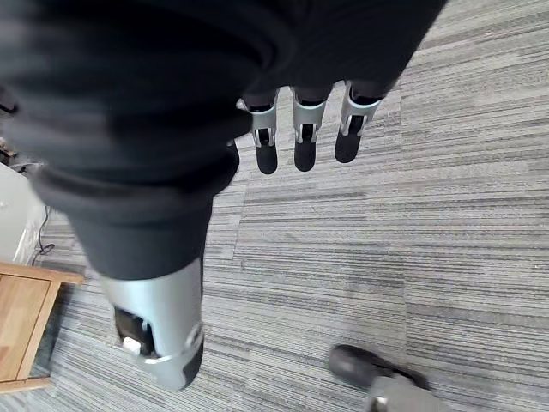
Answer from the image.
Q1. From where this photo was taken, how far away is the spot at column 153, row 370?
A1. 83 mm.

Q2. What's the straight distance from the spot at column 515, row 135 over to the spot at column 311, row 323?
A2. 555 mm.

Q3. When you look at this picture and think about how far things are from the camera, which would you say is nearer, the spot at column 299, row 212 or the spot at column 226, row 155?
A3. The spot at column 226, row 155.

